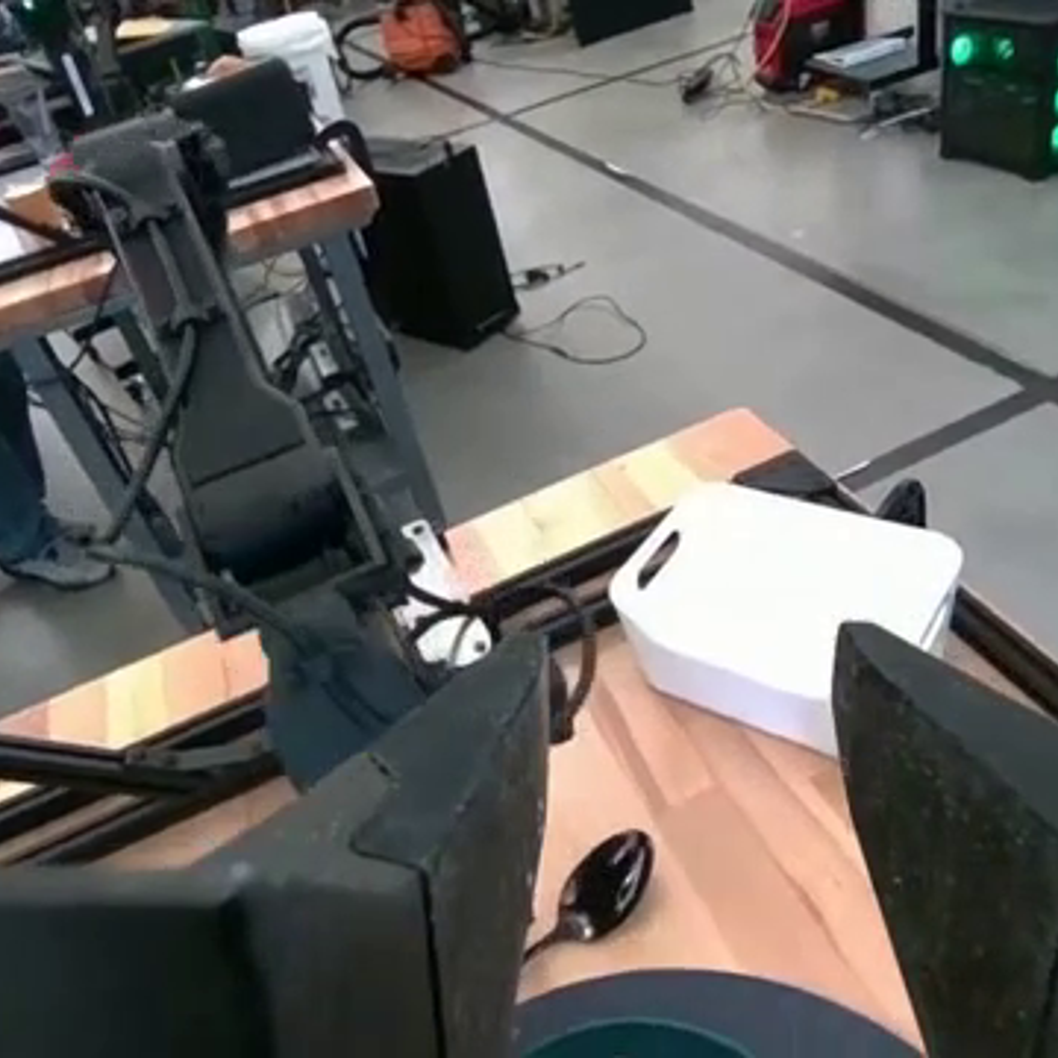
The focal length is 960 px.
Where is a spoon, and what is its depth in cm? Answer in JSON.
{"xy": [606, 883], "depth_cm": 54.3}
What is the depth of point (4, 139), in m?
2.450
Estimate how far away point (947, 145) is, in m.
3.578
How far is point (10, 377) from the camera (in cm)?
227.3
